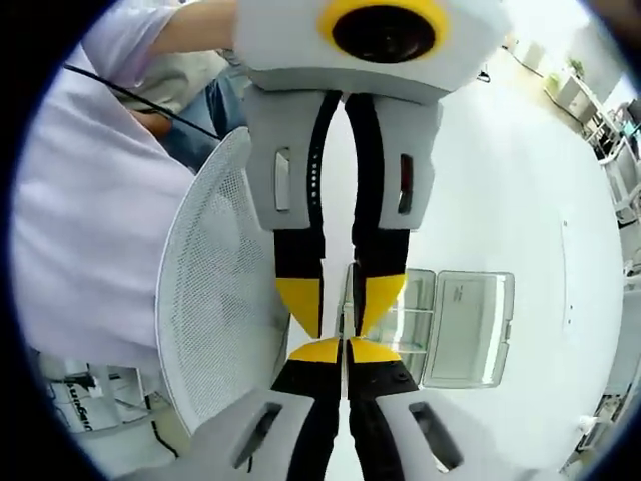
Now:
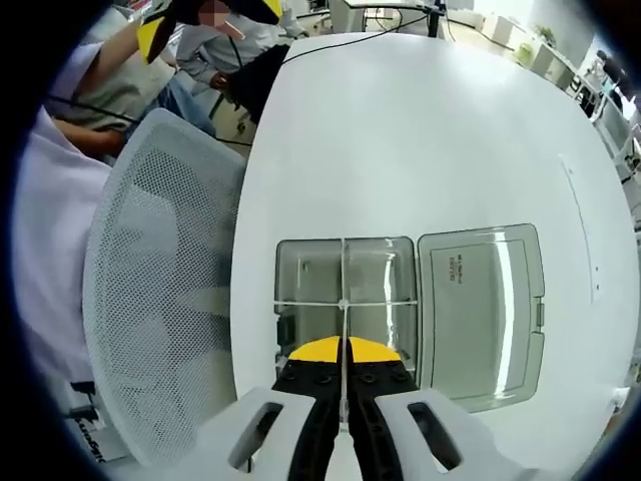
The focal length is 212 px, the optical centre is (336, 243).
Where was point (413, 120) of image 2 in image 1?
[446, 173]
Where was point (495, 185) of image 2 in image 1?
[496, 235]
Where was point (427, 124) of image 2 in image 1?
[456, 178]
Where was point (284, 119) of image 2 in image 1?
[345, 151]
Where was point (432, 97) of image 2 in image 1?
[463, 151]
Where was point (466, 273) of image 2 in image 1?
[464, 297]
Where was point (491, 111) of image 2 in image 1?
[508, 167]
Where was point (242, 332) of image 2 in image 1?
hidden
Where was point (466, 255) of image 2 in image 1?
[466, 286]
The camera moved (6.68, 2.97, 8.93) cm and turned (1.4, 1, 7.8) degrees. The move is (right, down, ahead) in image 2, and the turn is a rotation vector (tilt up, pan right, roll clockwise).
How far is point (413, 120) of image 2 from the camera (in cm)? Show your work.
In image 1: (446, 173)
Lens distortion: too large to triangulate
Depth ≈ 25.1 cm
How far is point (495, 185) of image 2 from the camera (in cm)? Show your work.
In image 1: (496, 235)
Lens distortion: too large to triangulate
Depth ≈ 21.3 cm
